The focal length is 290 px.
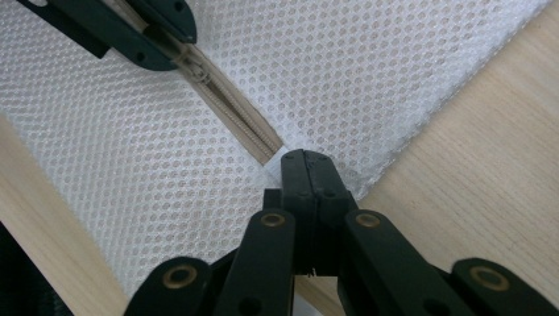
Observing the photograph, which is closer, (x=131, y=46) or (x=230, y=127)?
(x=131, y=46)

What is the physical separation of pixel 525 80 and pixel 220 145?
116mm

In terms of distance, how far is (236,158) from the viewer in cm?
11.4

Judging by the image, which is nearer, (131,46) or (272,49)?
(131,46)

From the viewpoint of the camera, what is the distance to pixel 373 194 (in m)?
0.108

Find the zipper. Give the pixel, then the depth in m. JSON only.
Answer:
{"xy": [231, 119], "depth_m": 0.115}

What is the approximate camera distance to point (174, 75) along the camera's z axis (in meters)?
0.120

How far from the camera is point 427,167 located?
10.6 centimetres

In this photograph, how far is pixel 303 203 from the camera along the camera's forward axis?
69mm

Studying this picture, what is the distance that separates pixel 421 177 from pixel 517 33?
0.064 m

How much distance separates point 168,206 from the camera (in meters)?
0.116

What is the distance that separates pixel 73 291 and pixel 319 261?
11.4 cm

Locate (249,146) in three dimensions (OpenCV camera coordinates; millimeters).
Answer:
(-12, -4, 113)

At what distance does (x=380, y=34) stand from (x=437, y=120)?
0.039m

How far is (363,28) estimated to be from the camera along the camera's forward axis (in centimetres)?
11.0

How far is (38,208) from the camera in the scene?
127mm

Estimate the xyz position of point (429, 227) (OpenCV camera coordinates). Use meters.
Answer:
(0.055, 0.025, 0.104)
